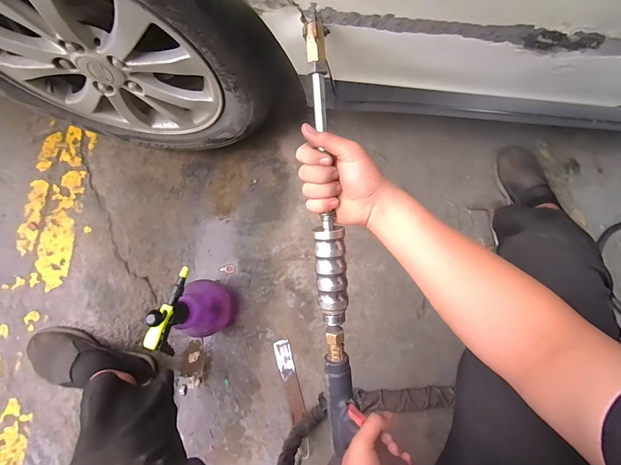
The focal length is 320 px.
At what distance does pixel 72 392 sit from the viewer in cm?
78.2

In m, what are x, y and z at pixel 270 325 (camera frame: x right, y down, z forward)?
(-0.098, 0.236, 0.820)

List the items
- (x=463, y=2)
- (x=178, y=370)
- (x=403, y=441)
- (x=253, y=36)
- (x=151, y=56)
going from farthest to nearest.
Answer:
(x=178, y=370)
(x=403, y=441)
(x=151, y=56)
(x=253, y=36)
(x=463, y=2)

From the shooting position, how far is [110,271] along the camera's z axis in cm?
84.1

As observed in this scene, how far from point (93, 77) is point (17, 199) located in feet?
1.571

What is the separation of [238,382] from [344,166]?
664 mm

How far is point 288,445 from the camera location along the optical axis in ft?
2.257

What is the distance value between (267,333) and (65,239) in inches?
22.40

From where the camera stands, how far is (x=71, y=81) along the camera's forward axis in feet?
2.291

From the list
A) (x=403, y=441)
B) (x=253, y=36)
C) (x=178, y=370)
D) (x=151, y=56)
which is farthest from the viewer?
(x=178, y=370)

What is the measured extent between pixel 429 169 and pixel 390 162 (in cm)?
11.9

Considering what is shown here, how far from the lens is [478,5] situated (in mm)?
356

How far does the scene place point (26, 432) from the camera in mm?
764

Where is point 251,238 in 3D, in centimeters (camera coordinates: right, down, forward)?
(-16.0, 1.6, 88.2)

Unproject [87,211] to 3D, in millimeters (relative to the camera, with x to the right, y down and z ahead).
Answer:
(-578, -56, 862)

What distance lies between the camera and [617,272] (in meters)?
0.798

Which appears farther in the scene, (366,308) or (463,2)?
(366,308)

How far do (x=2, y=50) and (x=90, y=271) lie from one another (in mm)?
485

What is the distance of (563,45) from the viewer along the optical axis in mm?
381

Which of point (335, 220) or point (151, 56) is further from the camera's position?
point (151, 56)

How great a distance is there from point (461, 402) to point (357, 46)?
1.733 feet

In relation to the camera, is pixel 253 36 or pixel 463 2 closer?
pixel 463 2

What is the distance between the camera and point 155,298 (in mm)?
854
